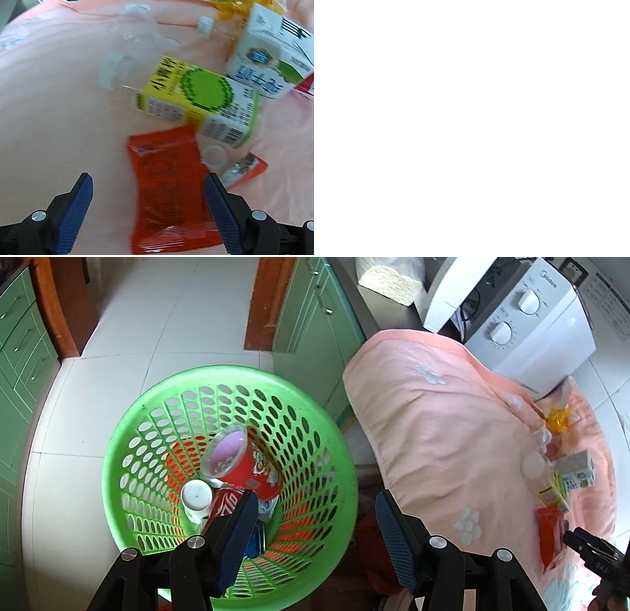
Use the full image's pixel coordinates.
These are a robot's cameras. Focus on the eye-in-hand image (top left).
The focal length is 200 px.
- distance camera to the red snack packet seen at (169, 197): 145 mm
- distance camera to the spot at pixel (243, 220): 74 mm
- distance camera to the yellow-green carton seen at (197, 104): 164 mm
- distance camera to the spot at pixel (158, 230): 137 mm
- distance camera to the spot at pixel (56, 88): 211 mm
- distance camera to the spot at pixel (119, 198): 167 mm
